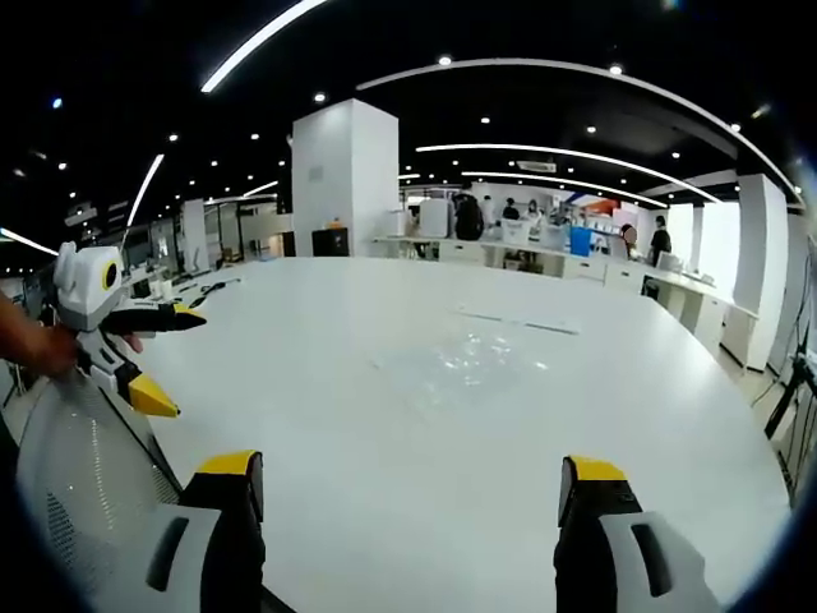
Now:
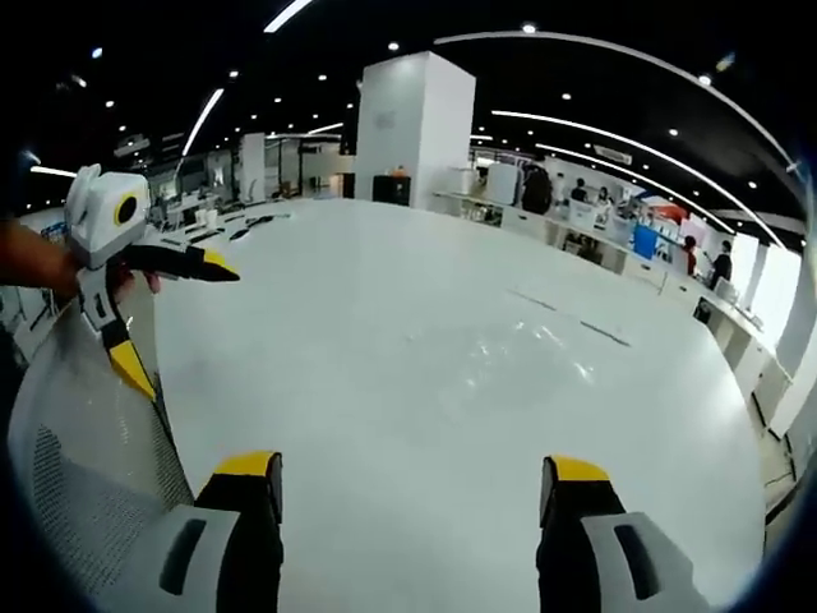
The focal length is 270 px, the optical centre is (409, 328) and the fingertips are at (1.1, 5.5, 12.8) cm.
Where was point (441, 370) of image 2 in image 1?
[411, 387]
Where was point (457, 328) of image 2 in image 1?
[416, 350]
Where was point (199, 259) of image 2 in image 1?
[171, 312]
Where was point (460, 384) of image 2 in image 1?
[430, 397]
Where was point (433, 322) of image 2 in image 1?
[394, 349]
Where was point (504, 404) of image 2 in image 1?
[475, 404]
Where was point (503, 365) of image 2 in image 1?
[467, 374]
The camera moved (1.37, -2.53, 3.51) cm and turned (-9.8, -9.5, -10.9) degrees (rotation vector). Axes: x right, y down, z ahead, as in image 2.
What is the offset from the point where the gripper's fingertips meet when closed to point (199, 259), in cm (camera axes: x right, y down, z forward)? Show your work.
Match in image 1: (171, 312)
Lens distortion: too large to triangulate
Depth ~ 20.6 cm
Right of the camera ~ -21.2 cm
Down from the camera ~ -7.0 cm
Offset = (right, down, depth) - fingertips = (-21.2, -7.0, 20.6) - (1.1, 5.5, 12.8) = (-22.3, -12.5, 7.8) cm
Between the fingers? no
